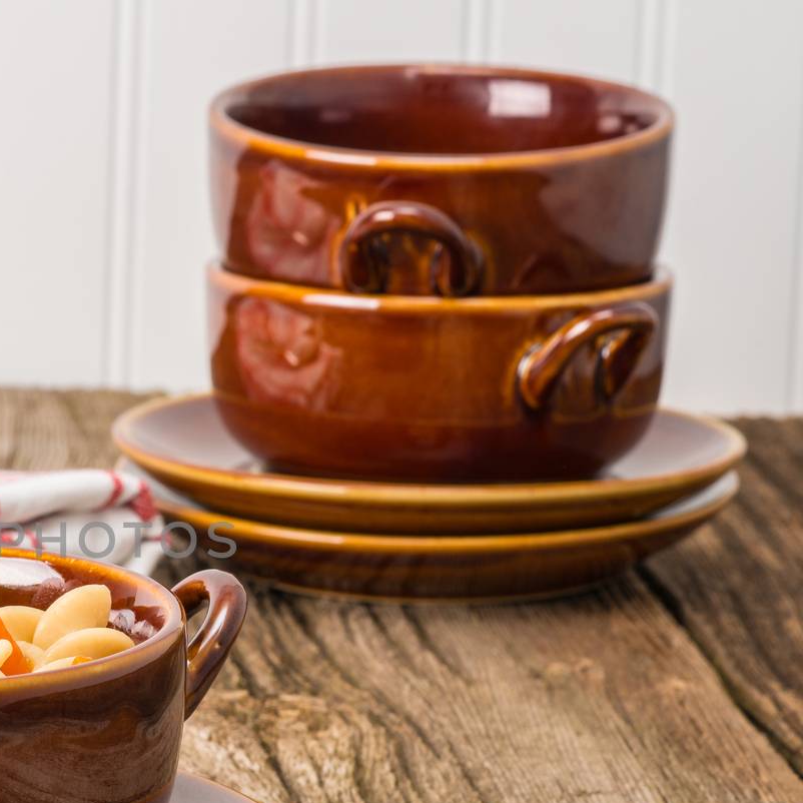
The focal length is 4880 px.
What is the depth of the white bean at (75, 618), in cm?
118.1
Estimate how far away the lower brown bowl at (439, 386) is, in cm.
137.3
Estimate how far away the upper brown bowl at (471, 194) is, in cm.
136.5
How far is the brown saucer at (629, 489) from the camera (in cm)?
138.6
